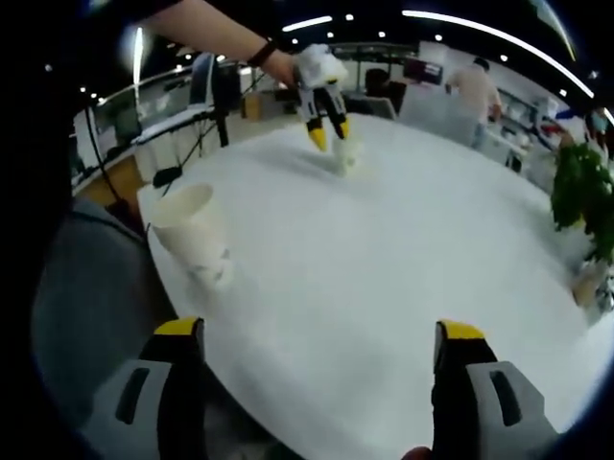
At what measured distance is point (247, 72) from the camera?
157.08 inches

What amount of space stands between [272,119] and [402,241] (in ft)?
16.464

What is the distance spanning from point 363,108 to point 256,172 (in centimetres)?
410.5

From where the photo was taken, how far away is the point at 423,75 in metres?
1.912

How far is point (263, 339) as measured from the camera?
0.562 feet

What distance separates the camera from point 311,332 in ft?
0.589

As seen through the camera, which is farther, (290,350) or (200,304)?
(200,304)

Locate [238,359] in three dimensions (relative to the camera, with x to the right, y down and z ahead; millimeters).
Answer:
(-73, 119, 153)

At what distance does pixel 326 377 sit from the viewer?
14.5 centimetres

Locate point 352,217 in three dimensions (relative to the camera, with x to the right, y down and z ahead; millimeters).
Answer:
(55, -25, 311)

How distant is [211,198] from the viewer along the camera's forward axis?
0.159 metres

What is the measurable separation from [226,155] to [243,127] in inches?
162.05

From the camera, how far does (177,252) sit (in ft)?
0.506

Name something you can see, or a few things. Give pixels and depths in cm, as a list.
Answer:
- table [384, 259]: 24.8 cm

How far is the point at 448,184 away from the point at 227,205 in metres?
0.493

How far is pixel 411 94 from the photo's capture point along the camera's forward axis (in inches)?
34.25

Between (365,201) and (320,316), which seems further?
(365,201)

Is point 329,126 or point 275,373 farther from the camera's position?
point 329,126
